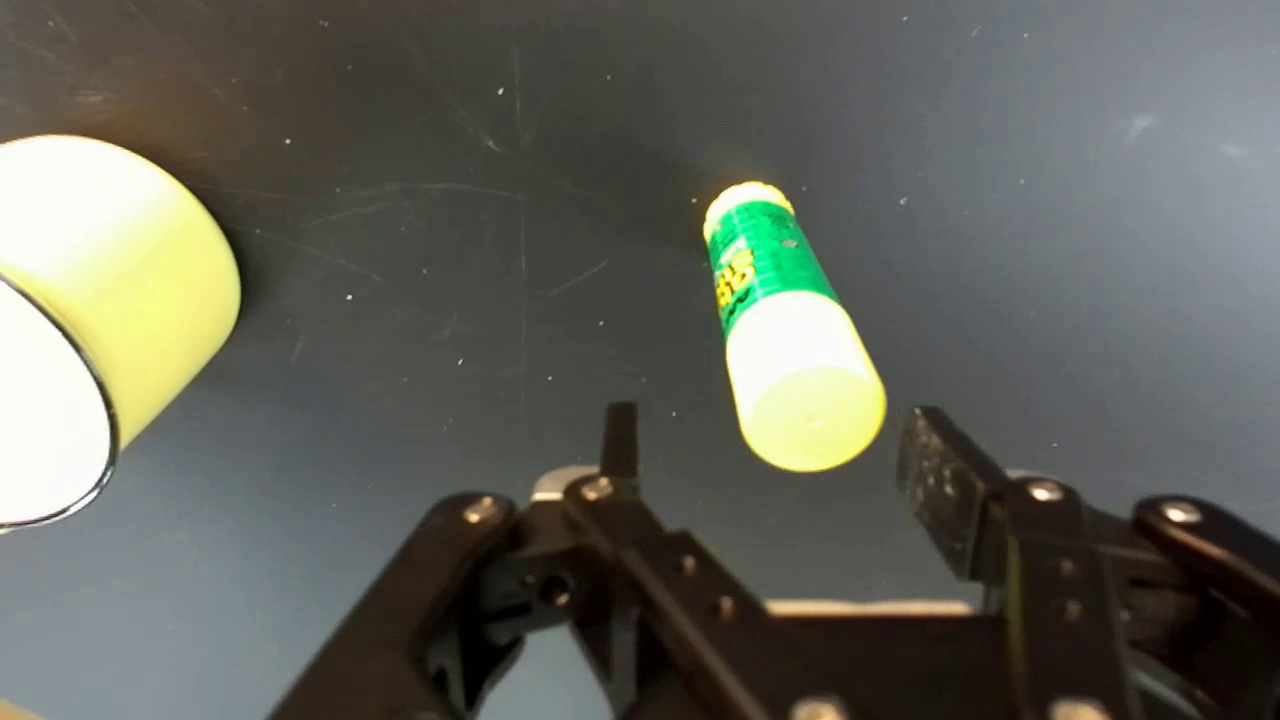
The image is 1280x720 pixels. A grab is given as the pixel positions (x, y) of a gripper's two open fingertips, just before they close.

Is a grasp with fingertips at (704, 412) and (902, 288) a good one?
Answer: Yes

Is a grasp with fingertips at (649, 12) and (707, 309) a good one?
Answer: No

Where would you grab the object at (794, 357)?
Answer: [[688, 374], [898, 311]]

